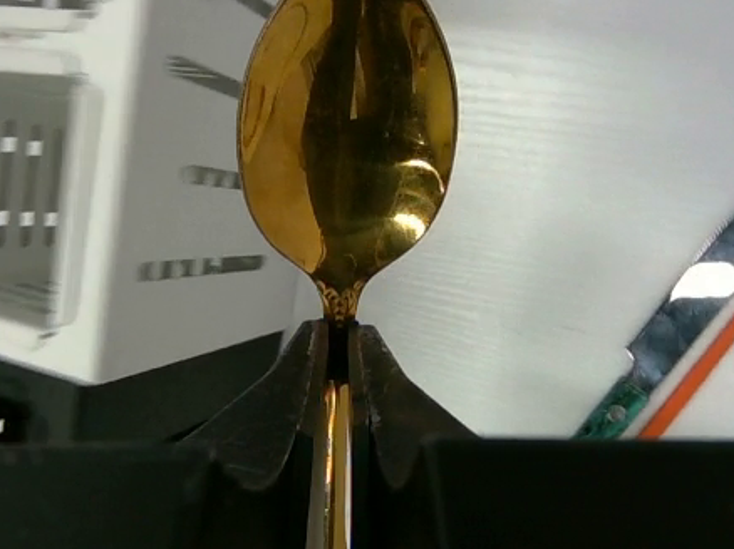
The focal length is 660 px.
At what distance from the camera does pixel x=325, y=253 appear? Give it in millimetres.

Maybe 127 millimetres.

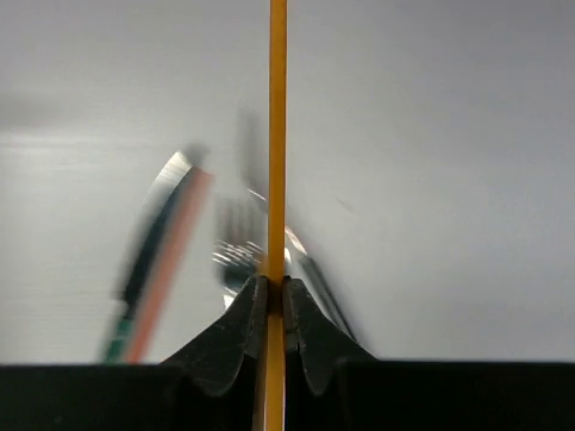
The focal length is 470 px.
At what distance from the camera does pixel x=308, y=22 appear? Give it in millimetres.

Maybe 304 millimetres.

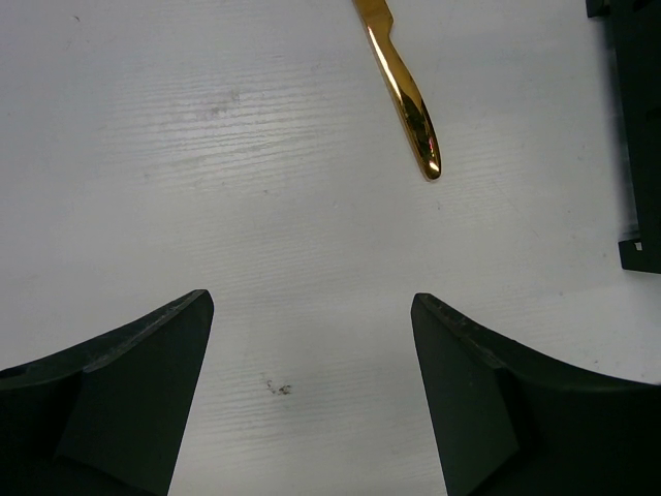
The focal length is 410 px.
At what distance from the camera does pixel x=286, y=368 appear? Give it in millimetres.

Maybe 263 millimetres.

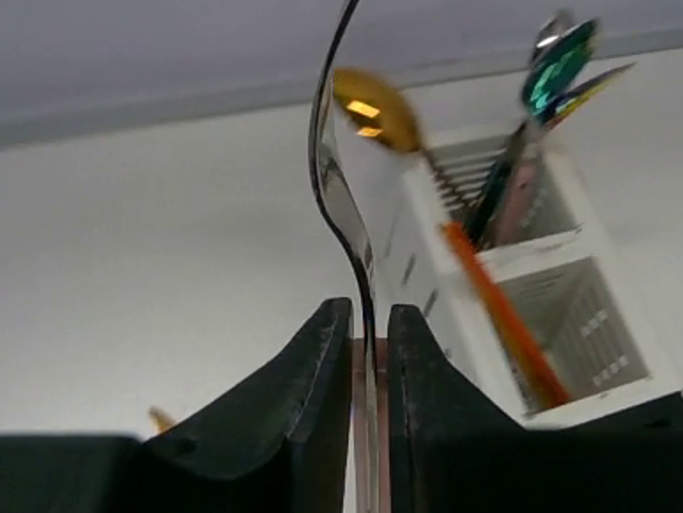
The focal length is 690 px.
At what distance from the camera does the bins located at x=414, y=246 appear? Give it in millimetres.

Maybe 409 millimetres.

